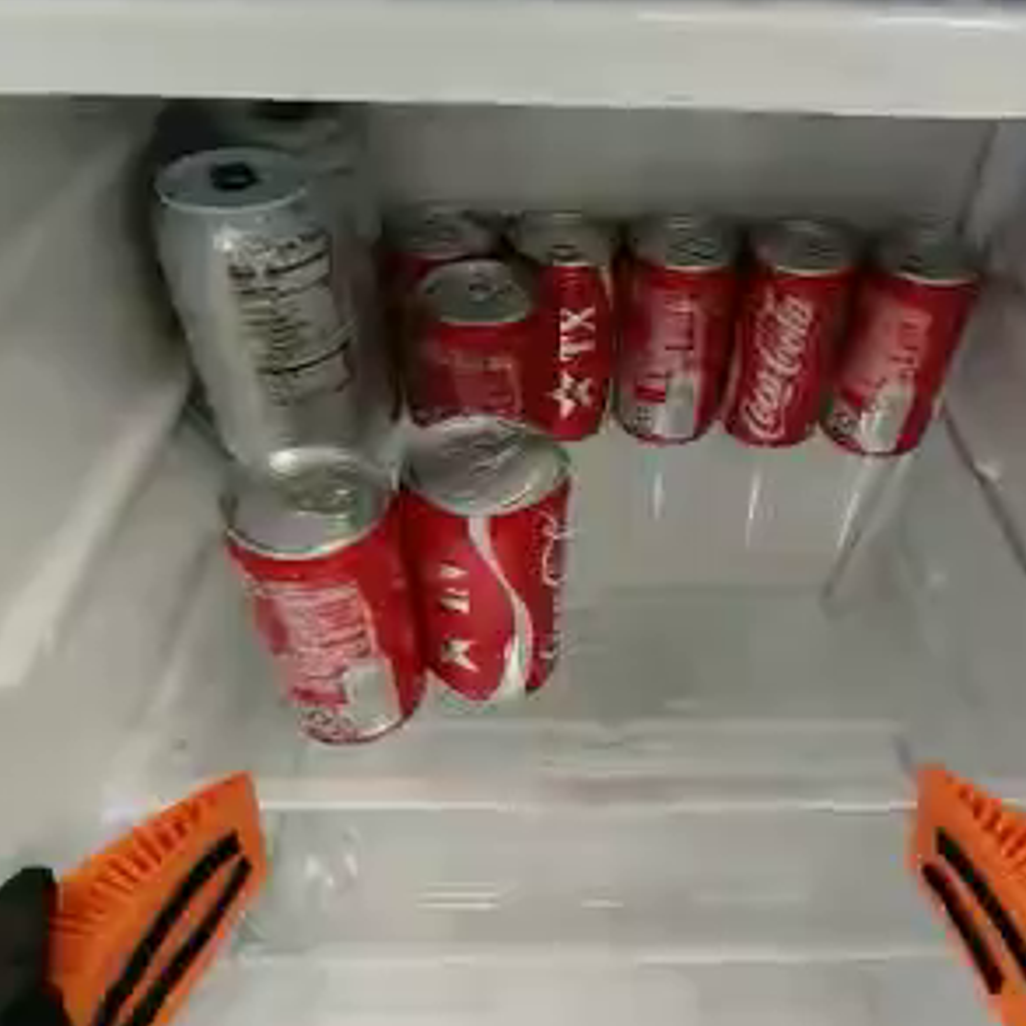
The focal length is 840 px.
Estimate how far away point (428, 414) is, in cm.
39.2
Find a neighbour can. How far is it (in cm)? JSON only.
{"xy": [915, 295], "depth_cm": 38.6}
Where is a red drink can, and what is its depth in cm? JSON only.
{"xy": [807, 257], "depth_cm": 39.2}
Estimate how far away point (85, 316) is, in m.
0.285
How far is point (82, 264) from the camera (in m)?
0.281
